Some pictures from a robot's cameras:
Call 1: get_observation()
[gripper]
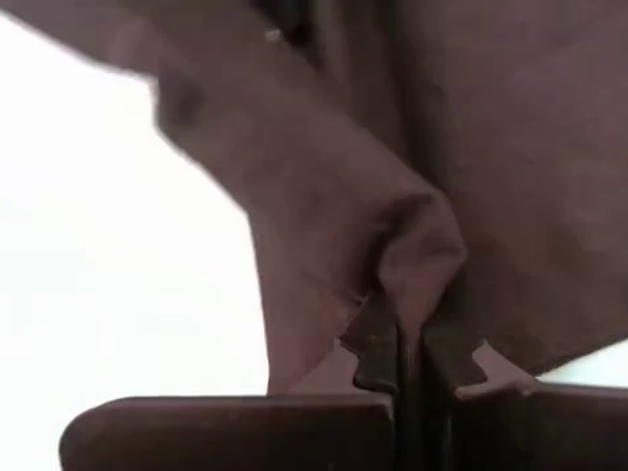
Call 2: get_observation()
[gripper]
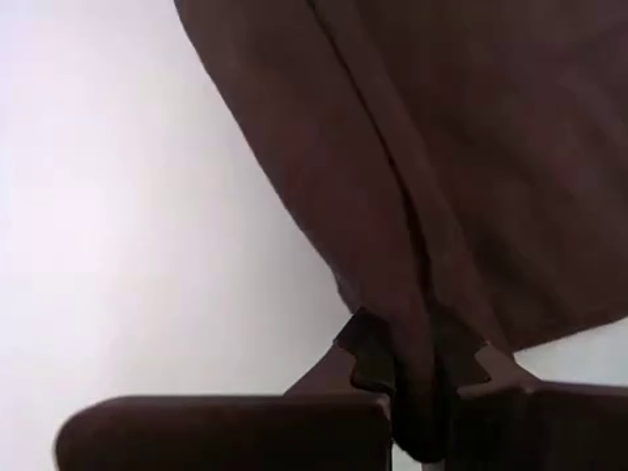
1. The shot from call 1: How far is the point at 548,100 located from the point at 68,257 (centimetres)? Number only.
19.2
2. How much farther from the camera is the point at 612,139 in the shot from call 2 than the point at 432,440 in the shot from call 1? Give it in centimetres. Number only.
5.2
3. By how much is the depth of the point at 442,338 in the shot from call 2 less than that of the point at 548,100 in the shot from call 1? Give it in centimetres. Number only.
4.5
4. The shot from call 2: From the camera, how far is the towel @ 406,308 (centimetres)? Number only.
9.0
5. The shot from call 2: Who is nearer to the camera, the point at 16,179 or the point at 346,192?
point at 346,192
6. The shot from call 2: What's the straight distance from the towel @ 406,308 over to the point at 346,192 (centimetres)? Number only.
4.1
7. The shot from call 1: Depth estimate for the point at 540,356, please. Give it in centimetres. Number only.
11.2
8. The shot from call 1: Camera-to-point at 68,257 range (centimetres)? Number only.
18.7
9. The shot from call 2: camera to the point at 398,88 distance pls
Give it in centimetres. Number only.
13.6
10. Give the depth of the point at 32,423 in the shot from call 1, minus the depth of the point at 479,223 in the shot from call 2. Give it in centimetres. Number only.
7.2
